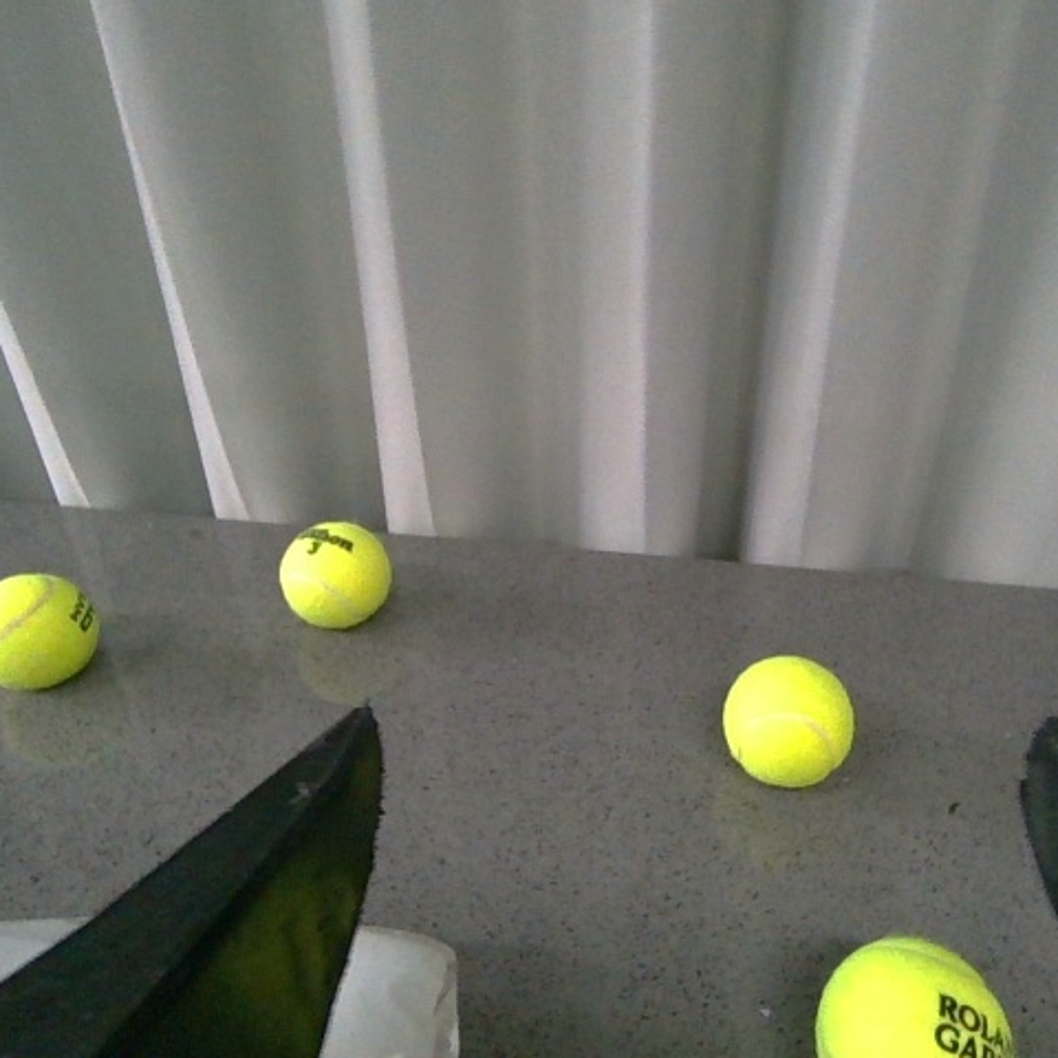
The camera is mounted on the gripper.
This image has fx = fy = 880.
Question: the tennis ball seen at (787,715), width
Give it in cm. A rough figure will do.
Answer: 7 cm.

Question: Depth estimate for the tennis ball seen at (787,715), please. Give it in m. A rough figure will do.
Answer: 0.44 m.

